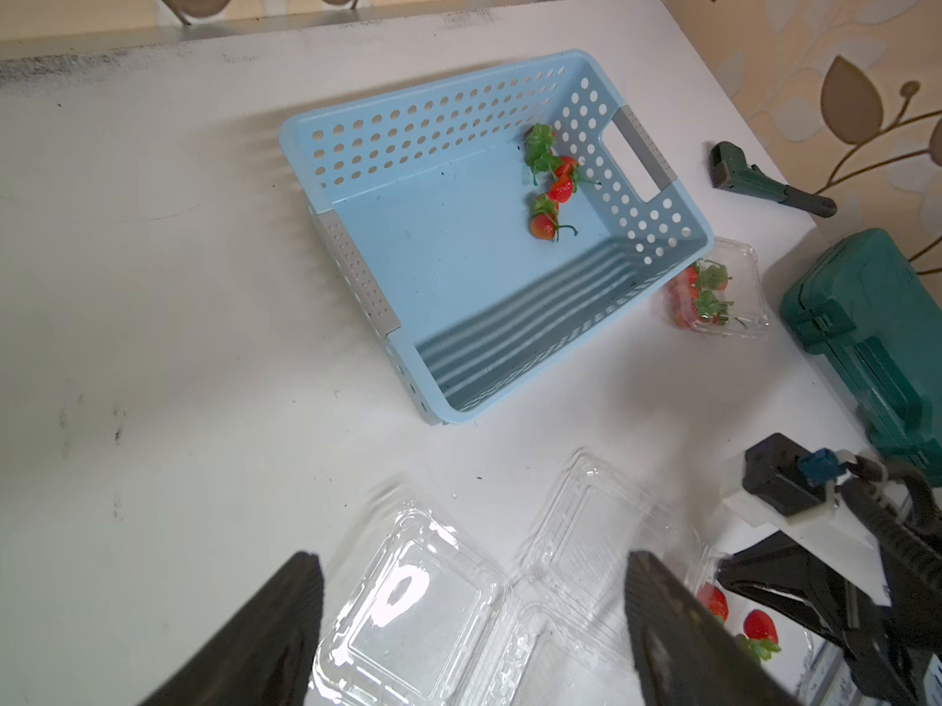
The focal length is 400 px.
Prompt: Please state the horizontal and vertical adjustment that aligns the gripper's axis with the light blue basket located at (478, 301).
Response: Right 3 millimeters / down 40 millimeters

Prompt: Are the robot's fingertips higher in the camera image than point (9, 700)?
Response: Yes

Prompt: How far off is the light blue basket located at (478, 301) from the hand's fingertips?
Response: About 269 millimeters

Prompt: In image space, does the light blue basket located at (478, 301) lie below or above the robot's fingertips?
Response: Above

